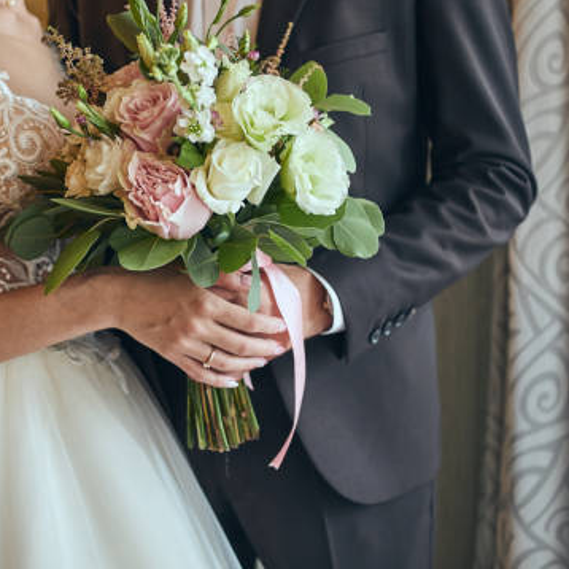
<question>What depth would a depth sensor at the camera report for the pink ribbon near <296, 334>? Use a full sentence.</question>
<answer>In camera coordinates, the pink ribbon near <296, 334> has a depth of 34 inches.</answer>
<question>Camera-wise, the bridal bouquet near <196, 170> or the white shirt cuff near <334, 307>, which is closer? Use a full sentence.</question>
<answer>Between the bridal bouquet near <196, 170> and the white shirt cuff near <334, 307>, the lens is nearest to the bridal bouquet.</answer>
